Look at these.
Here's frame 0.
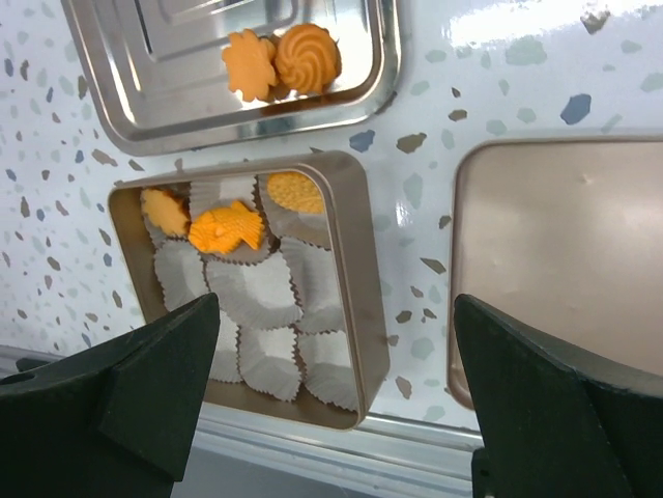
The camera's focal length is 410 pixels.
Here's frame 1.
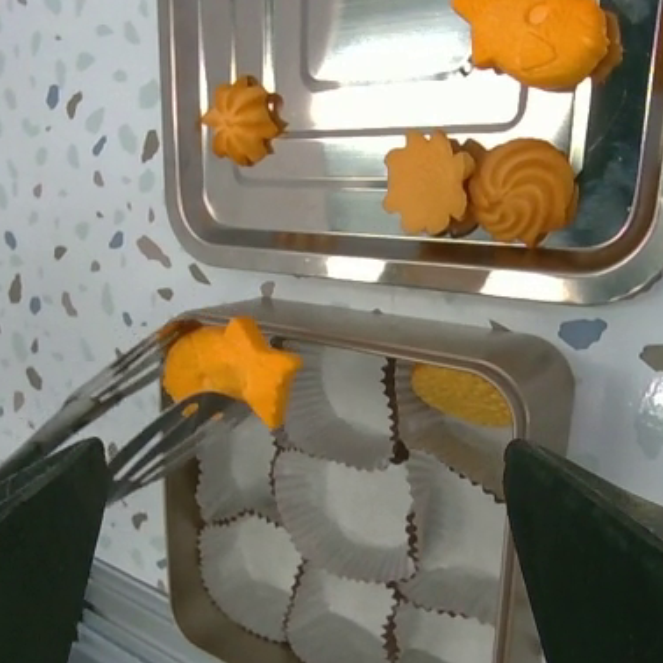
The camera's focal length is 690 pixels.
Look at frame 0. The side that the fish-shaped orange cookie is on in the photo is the left.
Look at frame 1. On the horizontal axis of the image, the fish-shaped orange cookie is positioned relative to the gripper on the right.
